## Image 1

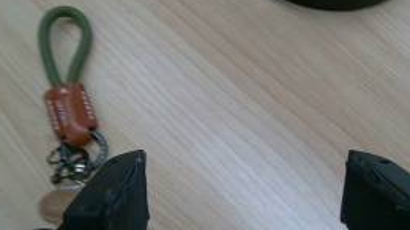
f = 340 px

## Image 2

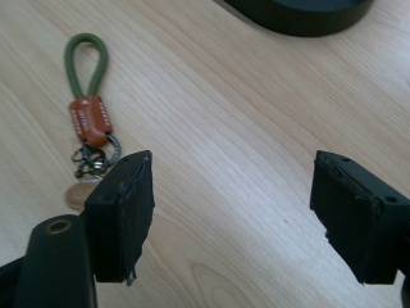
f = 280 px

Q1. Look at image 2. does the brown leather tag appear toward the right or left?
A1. left

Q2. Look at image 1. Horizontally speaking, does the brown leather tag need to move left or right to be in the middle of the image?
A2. right

